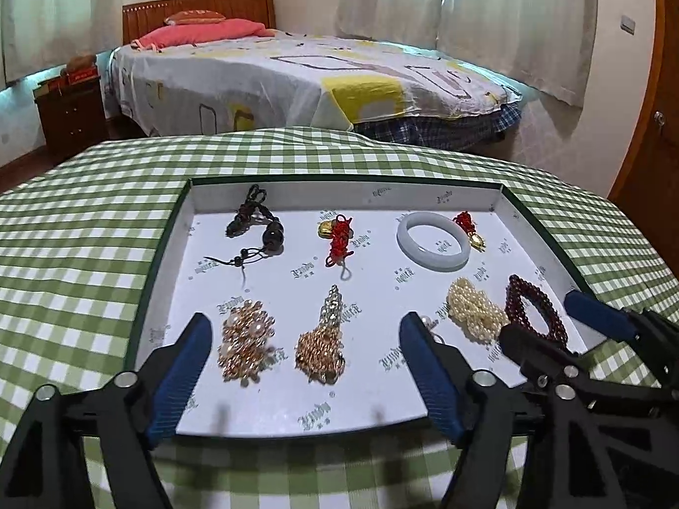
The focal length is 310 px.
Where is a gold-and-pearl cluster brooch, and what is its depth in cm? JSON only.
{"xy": [246, 343], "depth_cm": 16.8}
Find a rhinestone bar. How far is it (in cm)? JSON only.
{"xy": [323, 341], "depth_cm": 17.4}
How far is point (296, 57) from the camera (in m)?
0.708
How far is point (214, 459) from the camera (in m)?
0.121
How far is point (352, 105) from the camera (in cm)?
50.8
